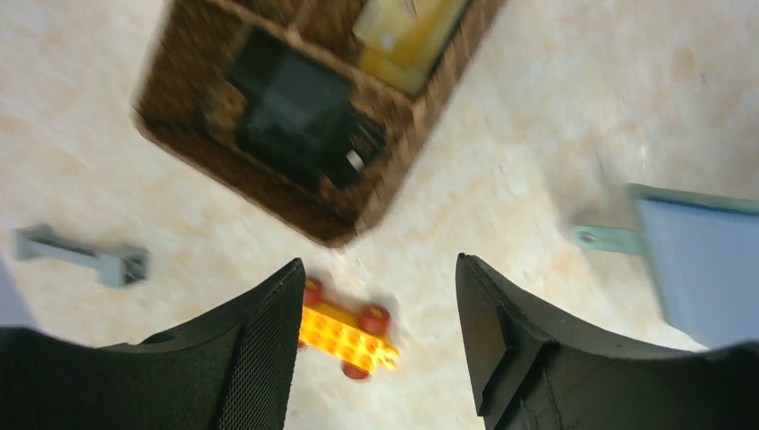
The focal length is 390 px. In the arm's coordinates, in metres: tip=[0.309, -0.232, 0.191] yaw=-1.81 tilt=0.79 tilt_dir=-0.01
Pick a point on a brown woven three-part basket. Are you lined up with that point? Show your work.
Brown woven three-part basket: at (319, 219)
Where the gripper would land if lowered straight down: (434, 215)
Offset right in the picture ≈ -0.083 m
Offset up in the picture ≈ 0.000 m
Picture right, in the arm's axes = (cos(yaw), sin(yaw)) = (cos(-1.81), sin(-1.81)) = (-0.237, -0.972)
Picture up, in the arm's axes = (-sin(yaw), cos(yaw)) = (0.972, -0.237)
Move = offset right × picture right + offset up × picture up = -0.083 × (-0.237, -0.972) + 0.000 × (0.972, -0.237) = (0.020, 0.081) m
New position = tip + move = (0.309, -0.232) + (0.020, 0.081) = (0.329, -0.151) m
Length of the move = √(0.020² + 0.081²) = 0.083 m
Lined up (within 0.02 m)? 0.083 ≥ 0.02, so no
